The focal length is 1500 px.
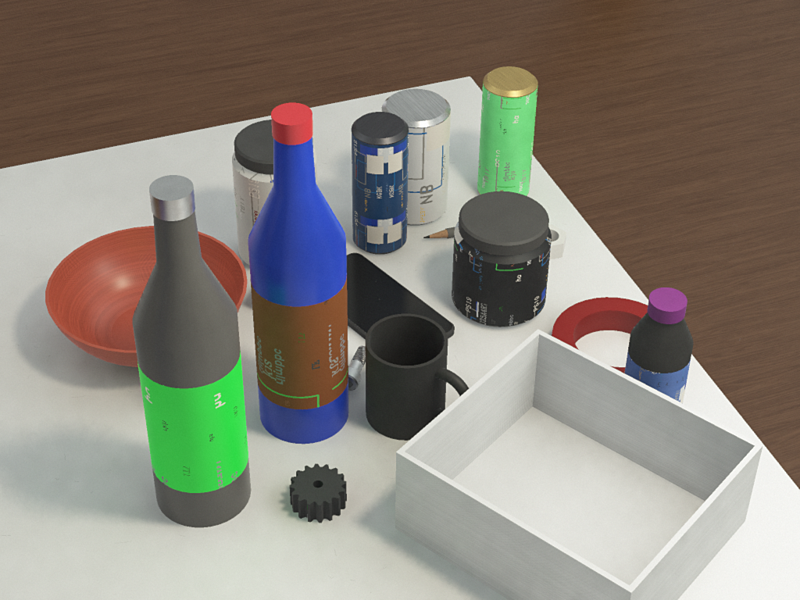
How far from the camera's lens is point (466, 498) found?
3.605ft

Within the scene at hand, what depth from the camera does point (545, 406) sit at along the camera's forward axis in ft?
4.183

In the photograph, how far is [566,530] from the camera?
1179 mm

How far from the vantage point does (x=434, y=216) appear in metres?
1.484

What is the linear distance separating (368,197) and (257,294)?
265mm

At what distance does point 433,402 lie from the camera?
4.072ft

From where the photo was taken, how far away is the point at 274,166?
3.647ft

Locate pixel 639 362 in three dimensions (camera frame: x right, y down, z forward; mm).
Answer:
(193, 51, 1207)

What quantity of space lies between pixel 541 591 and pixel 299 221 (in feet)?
1.071

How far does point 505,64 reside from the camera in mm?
3363

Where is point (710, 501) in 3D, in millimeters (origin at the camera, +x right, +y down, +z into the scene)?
(226, 147, 1093)

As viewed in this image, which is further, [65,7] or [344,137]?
[65,7]

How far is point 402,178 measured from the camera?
1.402 meters

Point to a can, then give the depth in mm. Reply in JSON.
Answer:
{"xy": [424, 151], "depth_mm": 1427}

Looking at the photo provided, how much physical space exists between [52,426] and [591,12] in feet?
8.296

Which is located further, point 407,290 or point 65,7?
point 65,7

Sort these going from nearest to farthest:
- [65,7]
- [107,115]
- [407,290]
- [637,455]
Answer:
[637,455]
[407,290]
[107,115]
[65,7]

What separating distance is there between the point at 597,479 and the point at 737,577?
0.139 metres

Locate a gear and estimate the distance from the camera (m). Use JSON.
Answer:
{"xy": [318, 493], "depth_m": 1.183}
